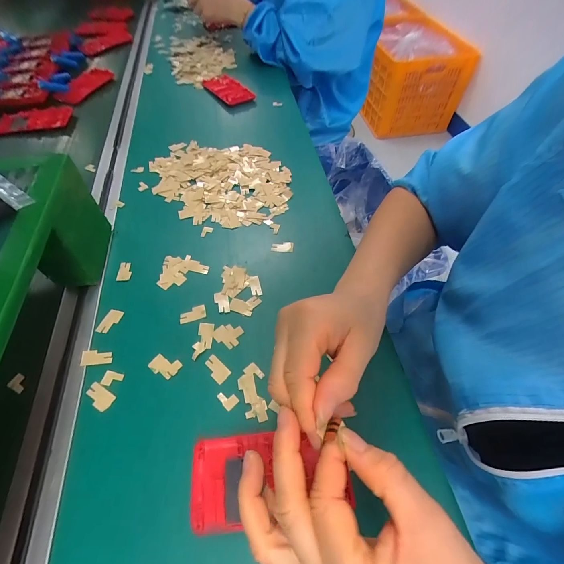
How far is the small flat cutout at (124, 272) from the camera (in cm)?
36.5
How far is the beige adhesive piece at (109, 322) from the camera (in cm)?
32.4
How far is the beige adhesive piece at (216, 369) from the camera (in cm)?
29.9
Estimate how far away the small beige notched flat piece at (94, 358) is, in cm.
30.1
